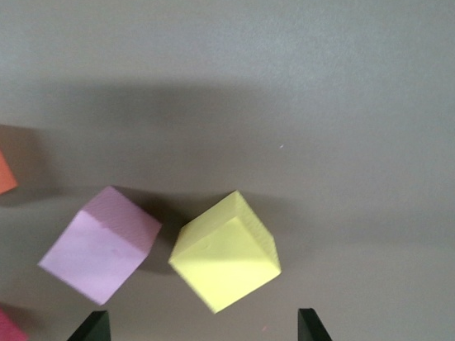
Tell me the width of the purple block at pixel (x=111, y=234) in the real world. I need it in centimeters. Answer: Close to 5.9 cm.
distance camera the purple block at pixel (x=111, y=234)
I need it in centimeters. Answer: I'd say 23.7 cm.
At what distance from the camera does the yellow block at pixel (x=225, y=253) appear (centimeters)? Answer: Estimated at 23.6 cm.
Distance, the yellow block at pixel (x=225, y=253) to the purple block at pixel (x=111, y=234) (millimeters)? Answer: I get 86 mm.
